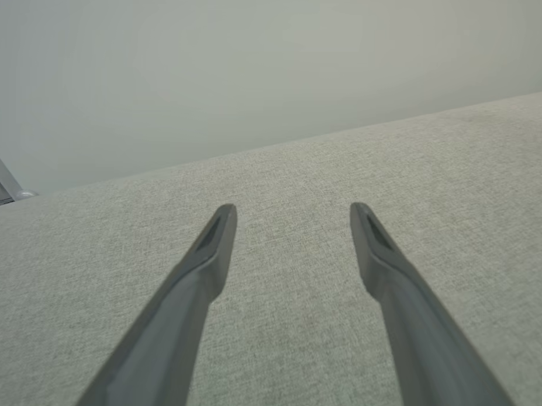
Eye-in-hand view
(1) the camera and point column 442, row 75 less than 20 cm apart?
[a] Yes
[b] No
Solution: [b]
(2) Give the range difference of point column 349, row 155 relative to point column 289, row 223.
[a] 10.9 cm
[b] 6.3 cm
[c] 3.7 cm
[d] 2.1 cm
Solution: [b]
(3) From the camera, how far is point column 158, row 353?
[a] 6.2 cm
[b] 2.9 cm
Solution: [a]
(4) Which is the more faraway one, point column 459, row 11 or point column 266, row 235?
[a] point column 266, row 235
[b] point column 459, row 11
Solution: [b]
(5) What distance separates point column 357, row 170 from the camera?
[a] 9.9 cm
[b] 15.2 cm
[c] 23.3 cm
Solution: [c]
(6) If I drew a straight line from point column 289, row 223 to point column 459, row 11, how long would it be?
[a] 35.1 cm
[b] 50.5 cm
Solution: [b]
